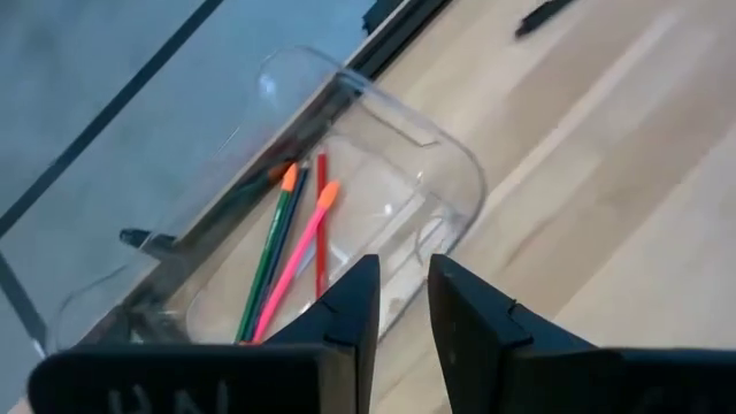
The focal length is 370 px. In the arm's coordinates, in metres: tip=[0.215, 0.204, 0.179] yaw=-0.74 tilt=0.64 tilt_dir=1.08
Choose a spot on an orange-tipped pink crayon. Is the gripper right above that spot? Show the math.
Orange-tipped pink crayon: at (293, 259)
Spot straight below the gripper: (430, 299)
Gap right in the picture ≈ -0.112 m
Gap up in the picture ≈ 0.033 m
Picture right, in the arm's axes = (cos(yaw), sin(yaw)) = (cos(-0.74), sin(-0.74)) = (0.738, -0.674)
Picture up, in the arm's axes = (-sin(yaw), cos(yaw)) = (0.674, 0.738)
Move = gap right × picture right + gap up × picture up = -0.112 × (0.738, -0.674) + 0.033 × (0.674, 0.738) = (-0.060, 0.100) m
Target = tip + move = (0.215, 0.204) + (-0.060, 0.100) = (0.155, 0.304) m
Length of the move = √((-0.060)² + 0.100²) = 0.117 m
Lined up (within 0.02 m)? 0.117 ≥ 0.02, so no
